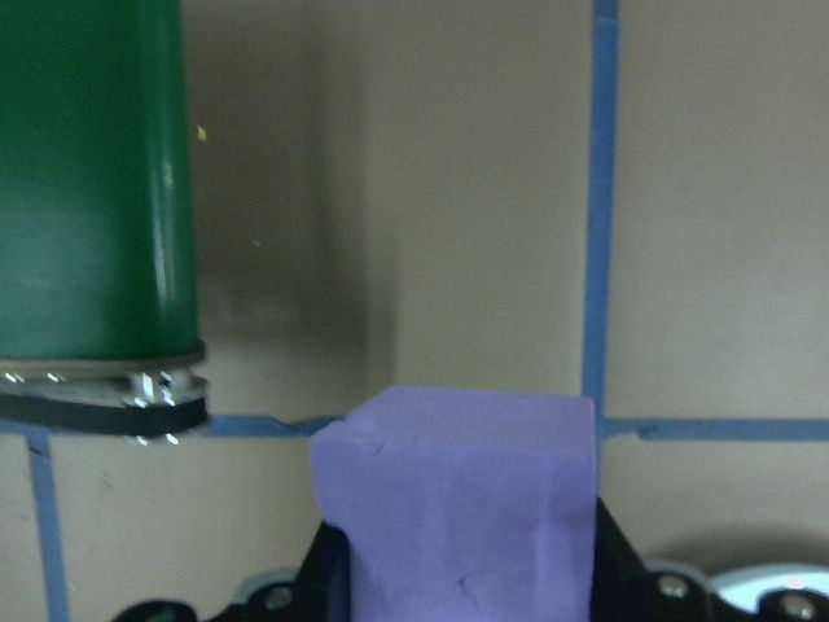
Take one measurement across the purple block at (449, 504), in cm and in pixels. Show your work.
Physical size: about 6.1 cm
Edge pixels: (319, 504), (595, 504)
Apparent size = 595 - 319 = 276 px
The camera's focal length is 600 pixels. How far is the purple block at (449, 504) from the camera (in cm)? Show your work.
Depth = focal length * physical size / apparent size = 600 * 6.1 / 276 = 13.3 cm
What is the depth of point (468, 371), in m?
0.254
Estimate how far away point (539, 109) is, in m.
0.235
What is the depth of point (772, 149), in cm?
23.8
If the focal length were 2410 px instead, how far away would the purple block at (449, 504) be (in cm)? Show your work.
Depth = focal length * physical size / apparent size = 2410 * 6.1 / 276 = 53.3 cm
